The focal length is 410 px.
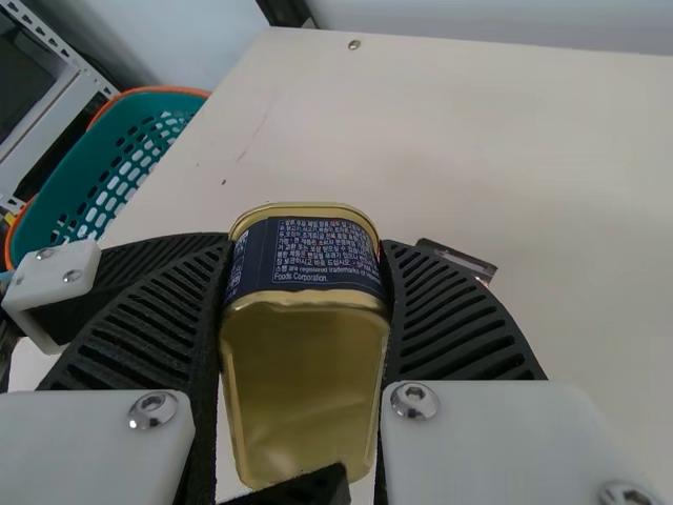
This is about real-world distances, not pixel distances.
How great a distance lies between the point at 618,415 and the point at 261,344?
0.711 ft

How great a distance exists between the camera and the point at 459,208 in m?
0.316

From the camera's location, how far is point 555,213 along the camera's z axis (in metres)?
0.282

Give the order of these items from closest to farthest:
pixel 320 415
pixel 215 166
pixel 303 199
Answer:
1. pixel 320 415
2. pixel 303 199
3. pixel 215 166

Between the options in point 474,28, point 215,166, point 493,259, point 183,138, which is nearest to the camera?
point 493,259

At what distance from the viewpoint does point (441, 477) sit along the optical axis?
0.053 m

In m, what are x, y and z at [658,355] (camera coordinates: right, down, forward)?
(0.175, 0.056, 0.223)

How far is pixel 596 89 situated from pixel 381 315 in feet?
1.030

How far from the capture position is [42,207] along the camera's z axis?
685 mm

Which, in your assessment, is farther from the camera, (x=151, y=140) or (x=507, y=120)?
(x=151, y=140)

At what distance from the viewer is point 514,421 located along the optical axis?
0.060 metres

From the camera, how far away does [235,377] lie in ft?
0.342

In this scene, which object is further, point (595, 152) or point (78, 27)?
point (78, 27)

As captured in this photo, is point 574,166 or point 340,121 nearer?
point 574,166

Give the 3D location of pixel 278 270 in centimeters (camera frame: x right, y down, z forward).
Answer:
(-1.5, 0.5, 10.2)

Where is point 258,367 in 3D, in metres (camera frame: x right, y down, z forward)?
(-0.020, 0.029, 0.103)

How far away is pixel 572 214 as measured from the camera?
0.277 meters

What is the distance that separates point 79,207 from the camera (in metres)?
0.727

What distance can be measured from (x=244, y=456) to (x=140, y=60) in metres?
1.232

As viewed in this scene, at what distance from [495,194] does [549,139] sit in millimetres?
59

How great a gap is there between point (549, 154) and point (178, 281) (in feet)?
0.960

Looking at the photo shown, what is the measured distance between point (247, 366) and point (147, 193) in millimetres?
466

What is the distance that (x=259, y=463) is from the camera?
0.383ft
